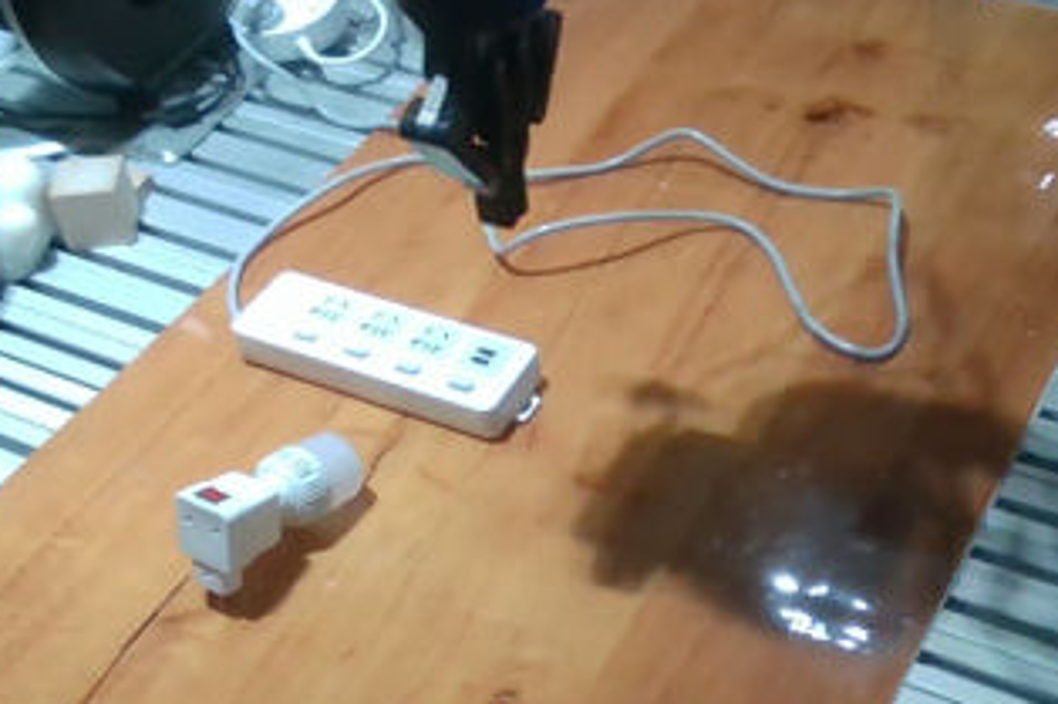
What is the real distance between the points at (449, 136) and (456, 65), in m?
0.033
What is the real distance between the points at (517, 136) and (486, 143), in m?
0.034
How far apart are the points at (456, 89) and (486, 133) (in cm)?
3.9
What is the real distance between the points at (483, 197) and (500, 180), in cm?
1.3
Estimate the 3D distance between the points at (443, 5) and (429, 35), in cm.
1.9
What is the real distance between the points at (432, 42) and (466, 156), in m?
0.057
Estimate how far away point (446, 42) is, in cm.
72.9
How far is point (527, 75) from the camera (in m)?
0.789
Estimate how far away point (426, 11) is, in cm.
72.2
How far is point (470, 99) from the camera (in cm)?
75.7
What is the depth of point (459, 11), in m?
0.717
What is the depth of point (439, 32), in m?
0.727
